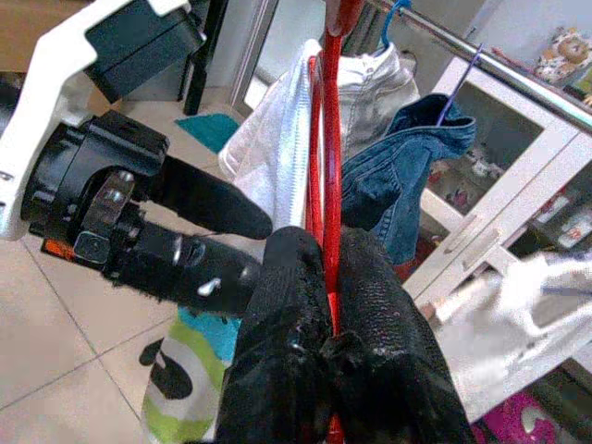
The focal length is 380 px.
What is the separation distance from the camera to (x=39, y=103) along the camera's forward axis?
0.386 ft

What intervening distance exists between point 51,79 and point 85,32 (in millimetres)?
18

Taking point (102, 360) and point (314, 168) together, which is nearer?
point (314, 168)

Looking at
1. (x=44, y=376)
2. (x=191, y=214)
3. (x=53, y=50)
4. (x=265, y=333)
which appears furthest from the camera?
(x=44, y=376)

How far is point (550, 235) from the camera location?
3.173 ft

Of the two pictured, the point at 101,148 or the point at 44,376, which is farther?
the point at 44,376

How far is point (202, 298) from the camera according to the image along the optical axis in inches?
5.83

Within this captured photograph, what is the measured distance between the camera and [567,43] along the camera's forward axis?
3.659ft

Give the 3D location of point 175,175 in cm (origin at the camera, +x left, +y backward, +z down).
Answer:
(5.7, -18.0, -2.0)

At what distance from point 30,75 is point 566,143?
3.459ft

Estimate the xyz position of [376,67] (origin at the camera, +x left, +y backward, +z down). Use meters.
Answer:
(-0.107, -0.490, -0.197)

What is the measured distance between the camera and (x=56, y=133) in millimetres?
130

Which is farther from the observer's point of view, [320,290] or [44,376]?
[44,376]

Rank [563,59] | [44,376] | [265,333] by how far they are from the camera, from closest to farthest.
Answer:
[265,333]
[44,376]
[563,59]

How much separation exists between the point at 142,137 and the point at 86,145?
0.069 ft

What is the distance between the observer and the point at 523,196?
0.95m

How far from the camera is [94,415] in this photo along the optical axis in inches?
31.72

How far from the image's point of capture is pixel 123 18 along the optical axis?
4.61 inches

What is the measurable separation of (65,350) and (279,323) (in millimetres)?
993

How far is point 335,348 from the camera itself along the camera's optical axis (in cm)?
6.2

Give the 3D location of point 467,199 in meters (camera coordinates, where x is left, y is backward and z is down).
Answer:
(-0.496, -1.080, -0.054)

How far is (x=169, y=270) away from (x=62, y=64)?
7.5 cm
